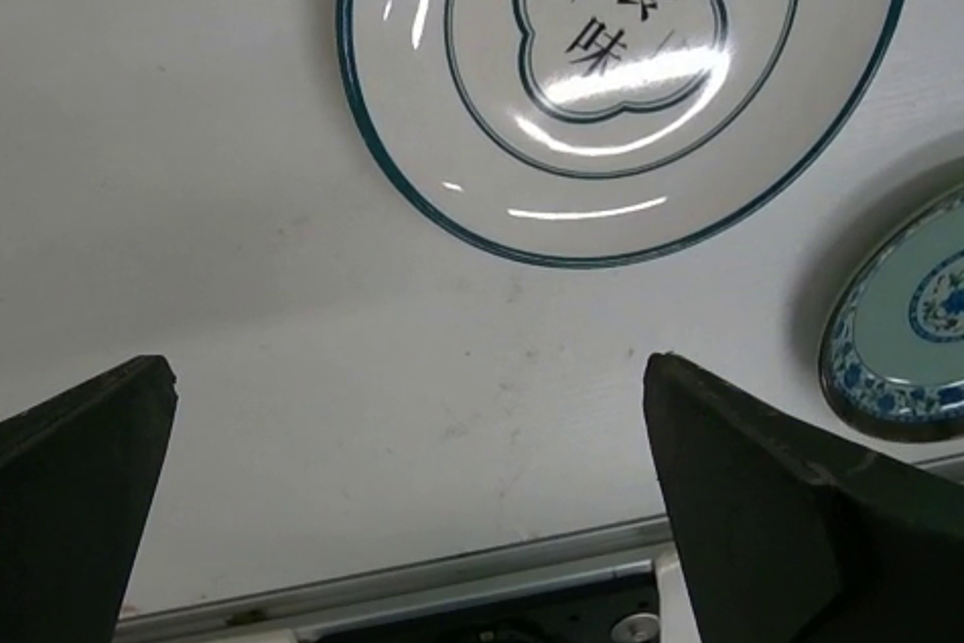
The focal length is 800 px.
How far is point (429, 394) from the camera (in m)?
0.349
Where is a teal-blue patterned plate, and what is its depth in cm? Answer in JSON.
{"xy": [952, 329], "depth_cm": 35.3}
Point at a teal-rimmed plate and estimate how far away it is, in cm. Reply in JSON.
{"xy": [620, 1], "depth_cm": 25.4}
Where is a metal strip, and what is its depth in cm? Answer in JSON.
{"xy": [553, 562], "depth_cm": 42.8}
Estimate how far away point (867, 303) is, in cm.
33.7
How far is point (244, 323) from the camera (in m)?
0.317
